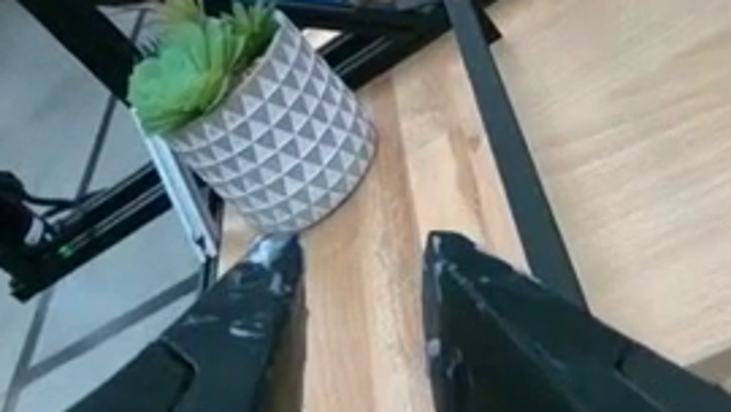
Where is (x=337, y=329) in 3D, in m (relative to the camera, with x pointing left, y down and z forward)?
(0.021, 0.079, 0.580)

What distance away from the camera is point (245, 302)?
0.08 m

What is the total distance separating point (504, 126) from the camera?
30.8 cm

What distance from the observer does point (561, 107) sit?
1.153 ft

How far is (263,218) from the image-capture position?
0.67 metres

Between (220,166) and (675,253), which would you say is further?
(220,166)

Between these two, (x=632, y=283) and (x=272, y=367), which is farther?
(x=632, y=283)

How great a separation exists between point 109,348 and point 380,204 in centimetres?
194.9

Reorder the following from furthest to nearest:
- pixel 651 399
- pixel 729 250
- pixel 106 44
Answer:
pixel 106 44
pixel 729 250
pixel 651 399

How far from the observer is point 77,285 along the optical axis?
2.79 meters

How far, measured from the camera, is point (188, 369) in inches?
2.72

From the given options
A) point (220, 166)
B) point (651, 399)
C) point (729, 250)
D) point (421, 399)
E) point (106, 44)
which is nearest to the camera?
point (651, 399)

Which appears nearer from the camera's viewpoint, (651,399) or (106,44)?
(651,399)

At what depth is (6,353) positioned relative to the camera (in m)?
2.77

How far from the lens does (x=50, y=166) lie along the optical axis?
343.1 cm

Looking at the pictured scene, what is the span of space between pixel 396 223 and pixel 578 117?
0.28 meters

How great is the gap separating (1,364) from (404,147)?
96.68 inches

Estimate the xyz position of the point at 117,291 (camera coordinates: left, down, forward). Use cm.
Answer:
(75.0, 25.5, 260.0)

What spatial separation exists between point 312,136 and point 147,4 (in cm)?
18.6

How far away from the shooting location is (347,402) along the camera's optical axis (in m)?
0.53

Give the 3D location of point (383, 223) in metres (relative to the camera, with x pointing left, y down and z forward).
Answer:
(-0.010, 0.011, 0.620)

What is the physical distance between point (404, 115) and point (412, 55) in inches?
3.02

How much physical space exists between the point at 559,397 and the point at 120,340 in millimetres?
2456
